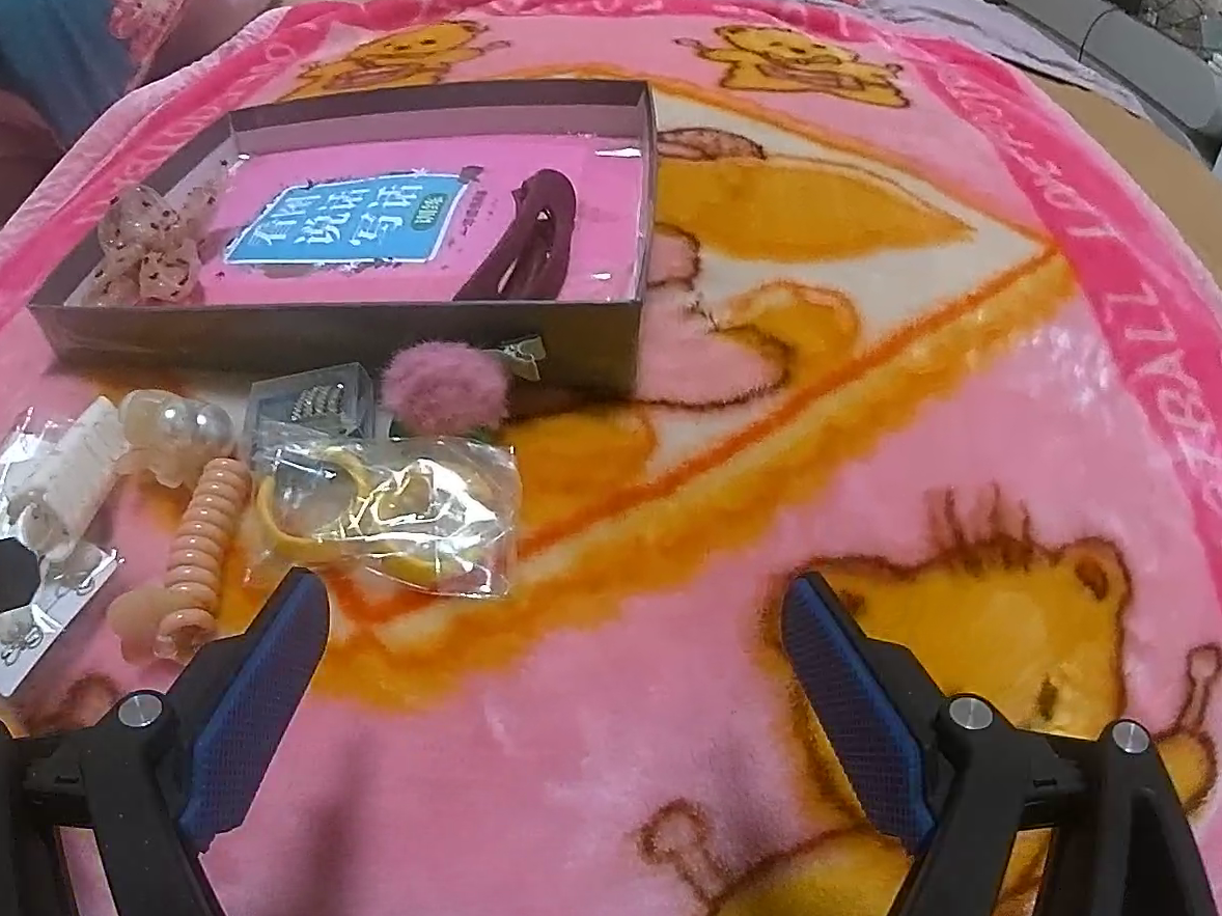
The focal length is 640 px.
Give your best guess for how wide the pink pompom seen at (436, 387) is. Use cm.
4.1 centimeters
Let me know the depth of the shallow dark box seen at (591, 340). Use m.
0.211 meters
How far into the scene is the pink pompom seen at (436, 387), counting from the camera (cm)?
19.7 centimeters
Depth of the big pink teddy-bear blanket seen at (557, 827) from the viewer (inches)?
5.1 inches
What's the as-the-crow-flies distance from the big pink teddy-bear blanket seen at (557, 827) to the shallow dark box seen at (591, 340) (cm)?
14.8 centimeters
